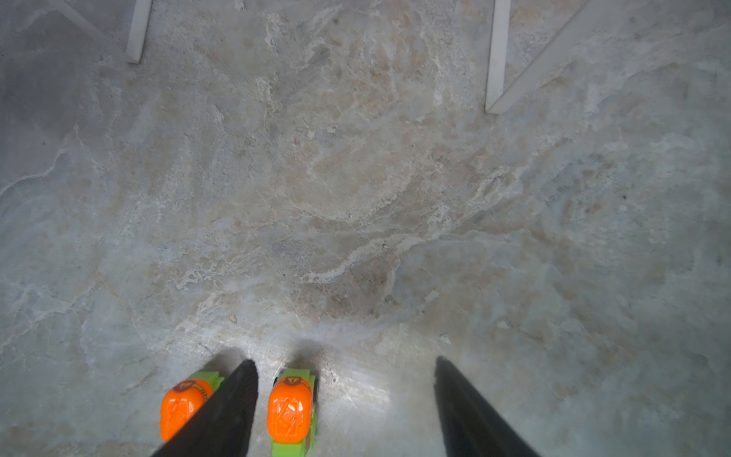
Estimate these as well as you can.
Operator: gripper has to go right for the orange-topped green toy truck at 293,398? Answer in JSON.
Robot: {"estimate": false}
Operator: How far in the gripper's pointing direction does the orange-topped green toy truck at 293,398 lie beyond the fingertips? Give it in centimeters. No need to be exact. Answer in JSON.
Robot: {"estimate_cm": 3}
